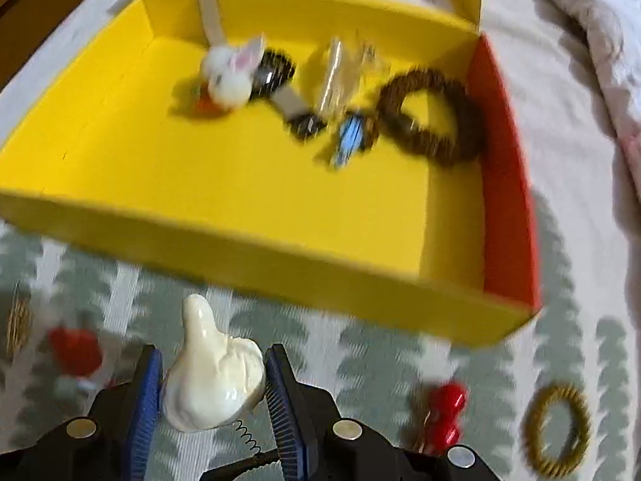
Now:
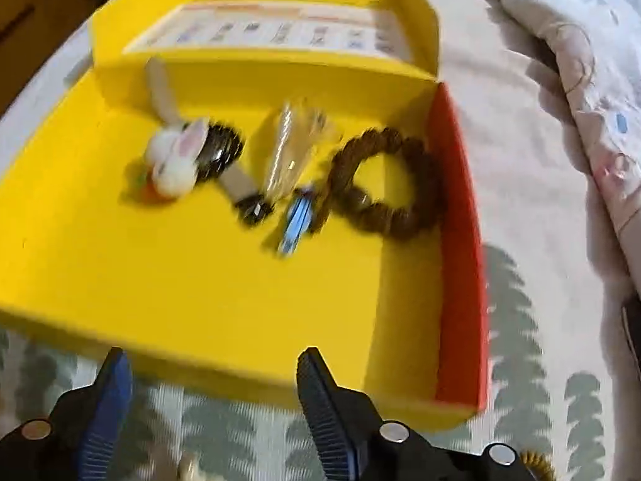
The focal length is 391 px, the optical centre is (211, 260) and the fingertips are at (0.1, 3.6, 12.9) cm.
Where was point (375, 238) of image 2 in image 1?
[422, 160]
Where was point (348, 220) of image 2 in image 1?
[397, 142]
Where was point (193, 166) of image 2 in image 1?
[249, 80]
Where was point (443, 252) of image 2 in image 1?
[484, 182]
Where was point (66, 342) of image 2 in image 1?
[110, 243]
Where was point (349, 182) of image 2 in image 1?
[396, 111]
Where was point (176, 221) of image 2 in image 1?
[229, 131]
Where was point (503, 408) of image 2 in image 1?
[541, 336]
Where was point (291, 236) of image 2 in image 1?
[343, 152]
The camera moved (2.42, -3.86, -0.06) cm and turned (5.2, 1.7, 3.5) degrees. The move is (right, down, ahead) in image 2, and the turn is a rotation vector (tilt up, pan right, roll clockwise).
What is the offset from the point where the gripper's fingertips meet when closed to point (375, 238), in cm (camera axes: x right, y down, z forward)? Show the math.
Match in image 1: (422, 160)
Lens distortion: too large to triangulate
Depth by eye ≈ 24.1 cm
Right of the camera ≈ 10.8 cm
Down from the camera ≈ -1.4 cm
From the fingertips = (right, down, depth) - fingertips = (10.8, -1.4, 24.1) - (0.1, 3.6, 12.9) = (10.7, -5.0, 11.2) cm
Between the fingers? no
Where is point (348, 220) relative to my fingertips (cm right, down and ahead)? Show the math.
Match in image 1: (397, 142)
Lens distortion: too large to triangulate
Depth by eye ≈ 25.2 cm
Right of the camera ≈ 9.3 cm
Down from the camera ≈ -2.7 cm
From the fingertips = (right, down, depth) - fingertips = (9.3, -2.7, 25.2) - (0.1, 3.6, 12.9) = (9.2, -6.3, 12.3) cm
Between the fingers? no
